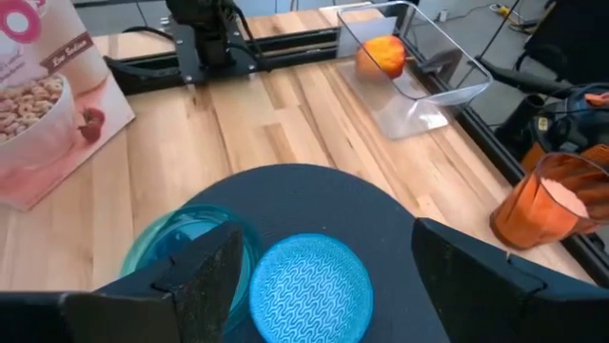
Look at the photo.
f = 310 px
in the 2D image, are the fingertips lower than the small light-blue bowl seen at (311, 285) no
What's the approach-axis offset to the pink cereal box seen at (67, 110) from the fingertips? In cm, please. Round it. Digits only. 29
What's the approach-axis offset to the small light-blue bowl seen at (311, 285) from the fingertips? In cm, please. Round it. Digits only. 15
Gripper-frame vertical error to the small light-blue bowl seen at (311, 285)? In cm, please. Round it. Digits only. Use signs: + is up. -15
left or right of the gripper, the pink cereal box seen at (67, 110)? left
